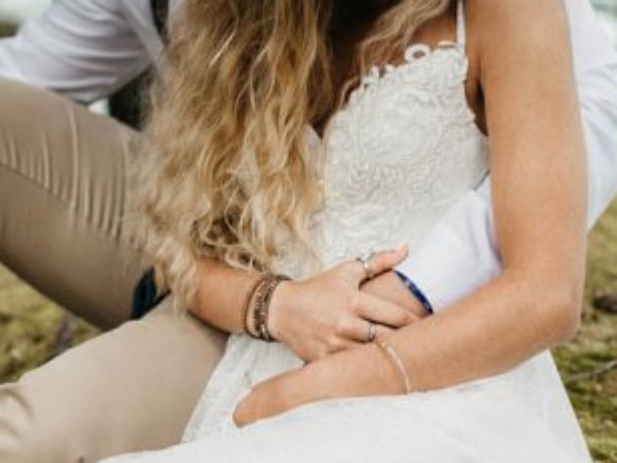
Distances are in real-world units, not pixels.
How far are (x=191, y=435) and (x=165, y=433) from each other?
51mm

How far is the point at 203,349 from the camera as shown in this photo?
7.50 feet

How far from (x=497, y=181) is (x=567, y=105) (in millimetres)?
197

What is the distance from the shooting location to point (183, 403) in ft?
7.19

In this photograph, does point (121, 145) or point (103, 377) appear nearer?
point (103, 377)

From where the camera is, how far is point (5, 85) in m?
2.60

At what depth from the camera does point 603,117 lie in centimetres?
227

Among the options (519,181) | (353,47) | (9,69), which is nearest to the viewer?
(519,181)

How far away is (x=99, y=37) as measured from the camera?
9.89ft

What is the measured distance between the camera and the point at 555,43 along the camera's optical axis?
6.79 ft

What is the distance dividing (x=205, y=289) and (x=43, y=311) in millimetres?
1665

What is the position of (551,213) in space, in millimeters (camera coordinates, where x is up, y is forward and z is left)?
(33, 1981, -443)

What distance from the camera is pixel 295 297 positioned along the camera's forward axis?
217cm

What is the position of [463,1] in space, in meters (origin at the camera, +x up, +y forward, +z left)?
(0.47, 2.21, -0.32)

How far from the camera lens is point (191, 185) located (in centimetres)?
234

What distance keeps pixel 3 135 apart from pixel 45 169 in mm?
121

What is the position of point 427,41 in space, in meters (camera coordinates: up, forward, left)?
(0.39, 2.25, -0.25)

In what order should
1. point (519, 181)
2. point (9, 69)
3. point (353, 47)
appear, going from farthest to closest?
point (9, 69) > point (353, 47) > point (519, 181)

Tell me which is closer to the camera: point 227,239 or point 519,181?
point 519,181

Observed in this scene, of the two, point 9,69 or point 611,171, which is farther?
point 9,69

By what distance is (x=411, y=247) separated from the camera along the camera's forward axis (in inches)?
88.6

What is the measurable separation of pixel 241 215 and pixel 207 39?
41 cm

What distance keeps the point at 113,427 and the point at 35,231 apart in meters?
0.71
